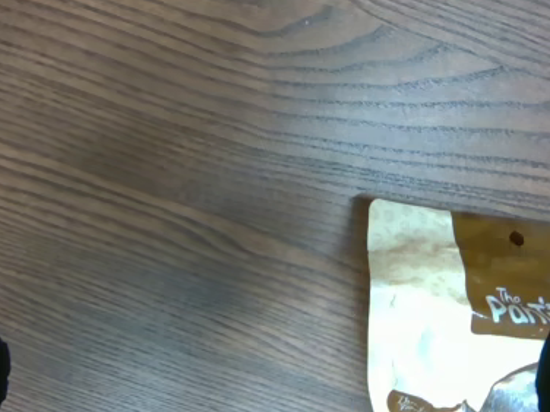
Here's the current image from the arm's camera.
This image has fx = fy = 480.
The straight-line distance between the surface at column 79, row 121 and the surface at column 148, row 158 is 0.041 m.
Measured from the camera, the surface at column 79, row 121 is 0.246 m away.
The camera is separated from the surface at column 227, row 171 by 0.251 m.
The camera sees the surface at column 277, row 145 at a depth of 0.250 m.
